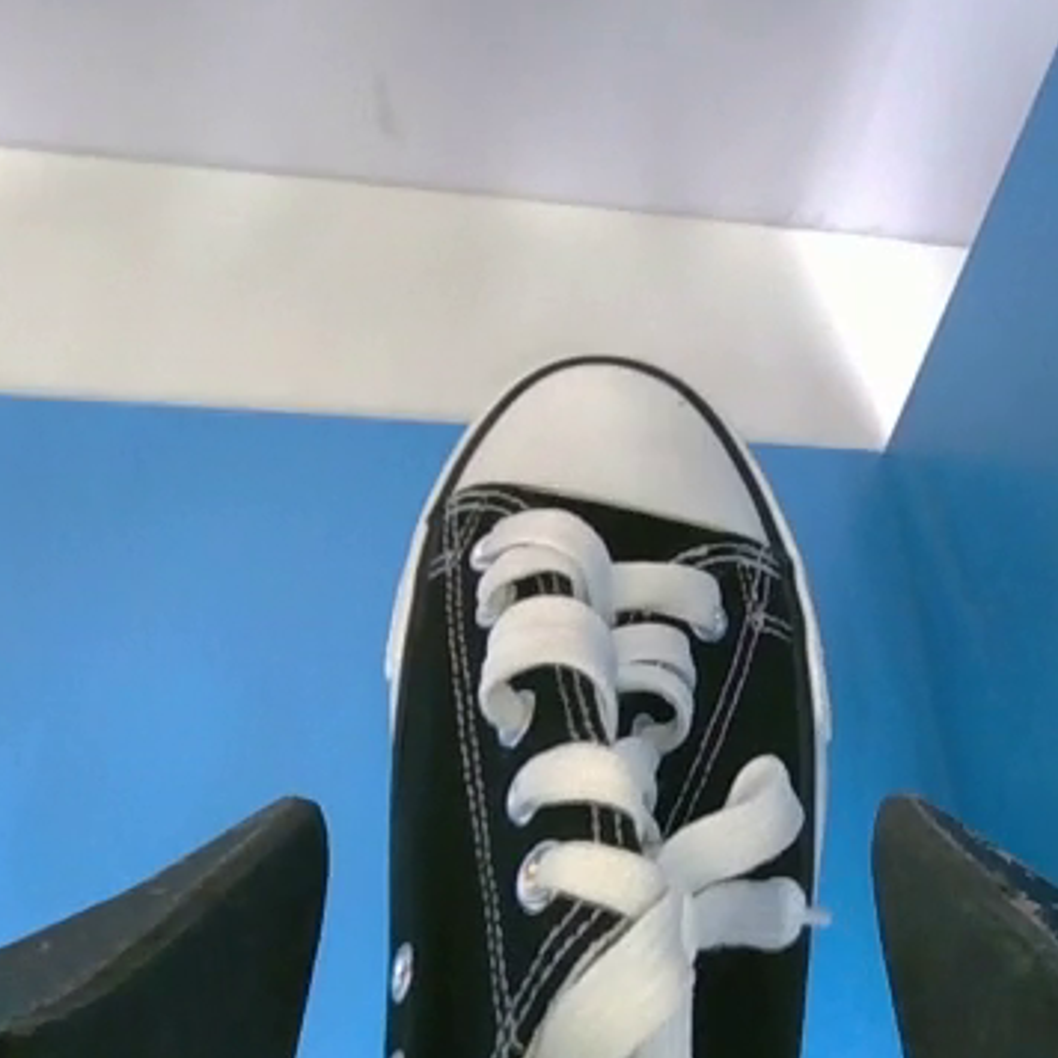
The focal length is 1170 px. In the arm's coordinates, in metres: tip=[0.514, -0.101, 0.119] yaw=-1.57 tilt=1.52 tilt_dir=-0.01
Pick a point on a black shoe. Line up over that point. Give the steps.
Black shoe: at (607, 789)
Where the gripper would land: (596, 851)
Error right in the image ~ 0.001 m
Error up in the image ~ 0.010 m
Image right, in the arm's axes = (cos(yaw), sin(yaw)) = (cos(-1.57), sin(-1.57)) = (0.001, -1.000)
Image up, in the arm's axes = (-sin(yaw), cos(yaw)) = (1.000, 0.001)
Move = error right * image right + error up * image up = 0.001 * (0.001, -1.000) + 0.010 * (1.000, 0.001) = (0.010, -0.001) m
New position = tip + move = (0.514, -0.101) + (0.010, -0.001) = (0.524, -0.102) m
Distance to move = sqrt(0.010**2 + (-0.001)**2) = 0.010 m
Lined up already (within 0.02 m)? 0.010 < 0.02, so yes
